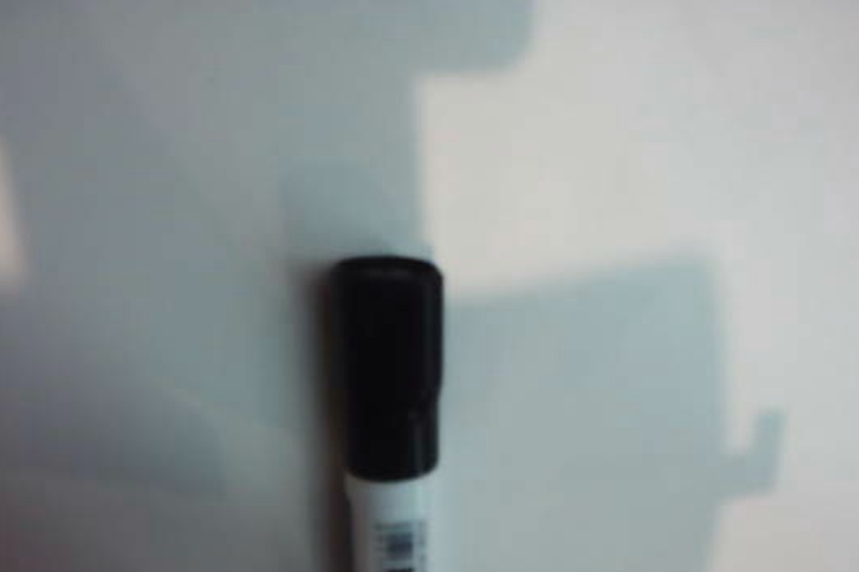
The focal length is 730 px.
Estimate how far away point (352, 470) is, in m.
0.110
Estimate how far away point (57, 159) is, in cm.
9.6
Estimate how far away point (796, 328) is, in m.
0.140
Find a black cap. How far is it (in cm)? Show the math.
Position in the image: (386, 295)
Edges: (387, 256), (387, 478)
Size in pixels = 478 − 256 = 222 px
Real size ≈ 3.2 cm
Depth = focal length × real size / size in pixels = 730 × 3.2 / 222 = 10.5 cm
